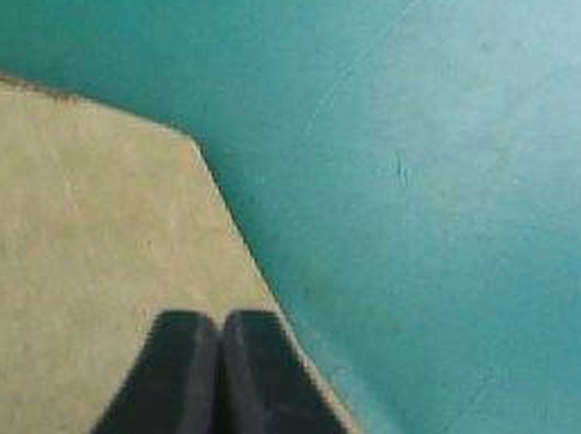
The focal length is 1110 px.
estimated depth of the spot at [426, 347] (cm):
28.0
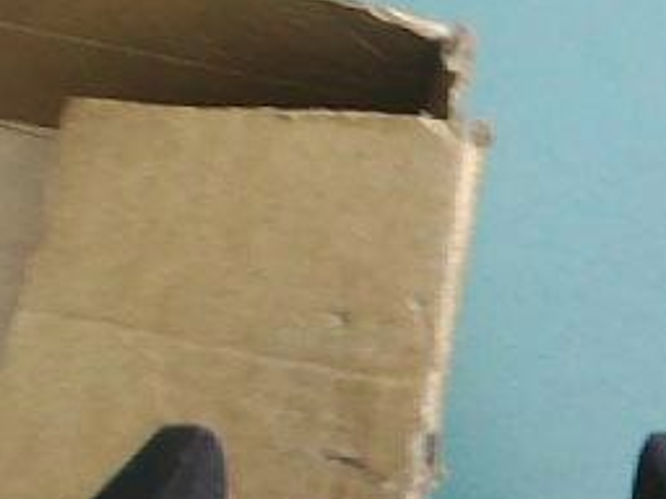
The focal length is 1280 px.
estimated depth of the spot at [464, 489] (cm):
31.5
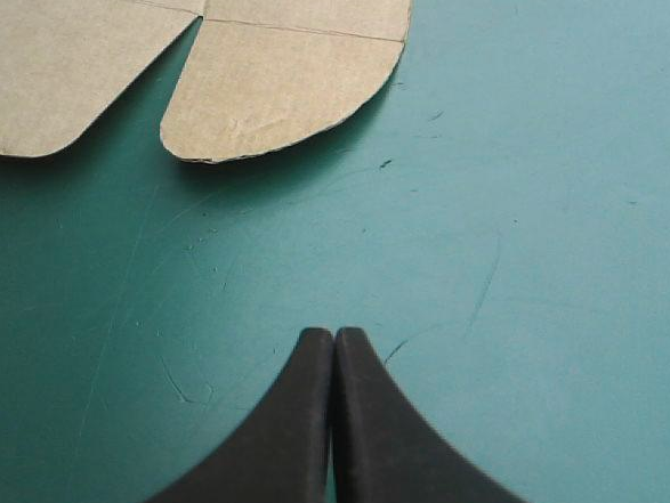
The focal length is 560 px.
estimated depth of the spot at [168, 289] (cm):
21.9
